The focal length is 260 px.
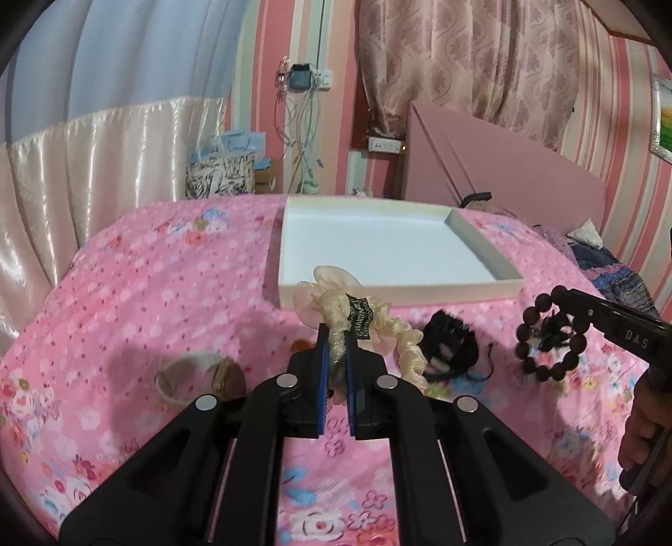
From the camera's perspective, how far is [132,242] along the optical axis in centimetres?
31.8

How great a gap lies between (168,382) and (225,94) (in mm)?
1128

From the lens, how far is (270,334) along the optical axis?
23.6 centimetres

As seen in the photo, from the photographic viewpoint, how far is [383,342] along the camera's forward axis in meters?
0.12

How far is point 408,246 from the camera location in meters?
0.40

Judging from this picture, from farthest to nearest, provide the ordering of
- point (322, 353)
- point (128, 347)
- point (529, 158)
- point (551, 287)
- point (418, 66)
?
point (529, 158) → point (418, 66) → point (551, 287) → point (128, 347) → point (322, 353)

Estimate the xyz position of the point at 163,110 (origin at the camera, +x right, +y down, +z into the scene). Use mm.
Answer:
(-400, -364, 419)

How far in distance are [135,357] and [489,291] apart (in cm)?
40.7

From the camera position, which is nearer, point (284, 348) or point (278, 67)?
point (284, 348)

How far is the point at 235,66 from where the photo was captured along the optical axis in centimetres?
78.8

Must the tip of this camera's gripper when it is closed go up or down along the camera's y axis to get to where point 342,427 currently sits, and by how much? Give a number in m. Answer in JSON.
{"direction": "down", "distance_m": 0.083}

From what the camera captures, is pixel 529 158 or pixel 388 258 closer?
pixel 388 258

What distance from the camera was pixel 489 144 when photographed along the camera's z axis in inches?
39.74

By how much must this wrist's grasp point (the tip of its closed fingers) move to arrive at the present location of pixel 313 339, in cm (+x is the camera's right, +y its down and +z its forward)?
(-2.1, 3.2, 10.4)

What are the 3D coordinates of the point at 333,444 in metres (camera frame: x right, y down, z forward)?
(-0.002, 0.125, 0.153)

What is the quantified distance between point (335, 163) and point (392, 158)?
0.882ft

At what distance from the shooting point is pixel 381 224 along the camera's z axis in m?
0.45

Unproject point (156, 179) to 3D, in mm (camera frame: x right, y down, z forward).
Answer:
(-433, -213, 492)

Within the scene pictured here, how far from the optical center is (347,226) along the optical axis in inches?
16.93

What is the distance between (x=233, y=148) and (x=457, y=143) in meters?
0.97

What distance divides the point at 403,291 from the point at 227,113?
1090mm

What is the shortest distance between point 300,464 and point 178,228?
1.219 feet

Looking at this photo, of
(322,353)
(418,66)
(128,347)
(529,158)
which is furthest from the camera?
(529,158)

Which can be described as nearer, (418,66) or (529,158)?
(418,66)

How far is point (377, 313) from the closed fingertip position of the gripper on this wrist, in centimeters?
2.5

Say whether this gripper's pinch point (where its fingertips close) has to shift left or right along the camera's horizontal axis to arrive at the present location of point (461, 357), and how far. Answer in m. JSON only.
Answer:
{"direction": "right", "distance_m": 0.119}

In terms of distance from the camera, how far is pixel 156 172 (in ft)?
1.58
